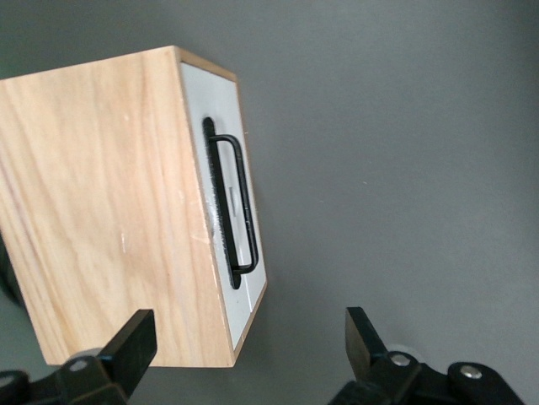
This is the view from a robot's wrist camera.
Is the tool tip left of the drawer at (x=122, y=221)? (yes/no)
No.
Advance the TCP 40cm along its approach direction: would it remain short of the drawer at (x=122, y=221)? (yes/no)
No.
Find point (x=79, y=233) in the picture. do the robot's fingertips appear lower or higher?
Lower.
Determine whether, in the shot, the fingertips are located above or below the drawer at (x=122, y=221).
Below.
